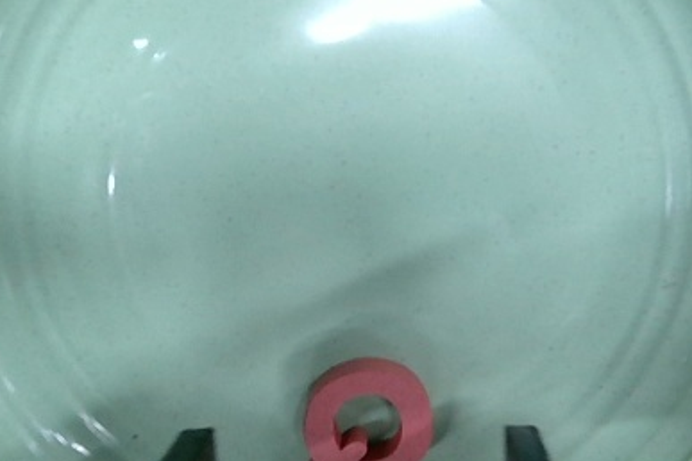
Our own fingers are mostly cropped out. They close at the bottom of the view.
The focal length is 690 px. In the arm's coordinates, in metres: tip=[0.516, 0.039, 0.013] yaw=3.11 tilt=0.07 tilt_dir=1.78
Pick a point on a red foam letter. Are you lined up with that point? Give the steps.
Red foam letter: pixel (367, 424)
Where the gripper would land: (361, 424)
Offset right in the picture ≈ 0.002 m
Offset up in the picture ≈ 0.000 m
Picture right, in the arm's axes = (cos(yaw), sin(yaw)) = (cos(3.11), sin(3.11)) = (-1.000, 0.032)
Picture up, in the arm's axes = (-sin(yaw), cos(yaw)) = (-0.032, -1.000)
Move = offset right · picture right + offset up · picture up = 0.002 · (-1.000, 0.032) + 0.000 · (-0.032, -1.000) = (-0.002, 0.000) m
Target = tip + move = (0.516, 0.039) + (-0.002, 0.000) = (0.514, 0.039) m
Distance to move = √((-0.002)² + 0.000²) = 0.002 m
Lined up (within 0.02 m)? 0.002 < 0.02, so yes
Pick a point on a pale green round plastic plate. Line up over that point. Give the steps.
Pale green round plastic plate: pixel (97, 129)
Where the gripper would land: (361, 424)
Offset right in the picture ≈ -0.059 m
Offset up in the picture ≈ 0.077 m
Picture right, in the arm's axes = (cos(yaw), sin(yaw)) = (cos(3.11), sin(3.11)) = (-1.000, 0.032)
Picture up, in the arm's axes = (-sin(yaw), cos(yaw)) = (-0.032, -1.000)
Move = offset right · picture right + offset up · picture up = -0.059 · (-1.000, 0.032) + 0.077 · (-0.032, -1.000) = (0.057, -0.079) m
Target = tip + move = (0.516, 0.039) + (0.057, -0.079) = (0.573, -0.040) m
Distance to move = √(0.057² + (-0.079)²) = 0.097 m
Lined up before moving (within 0.02 m)? 0.097 ≥ 0.02, so no
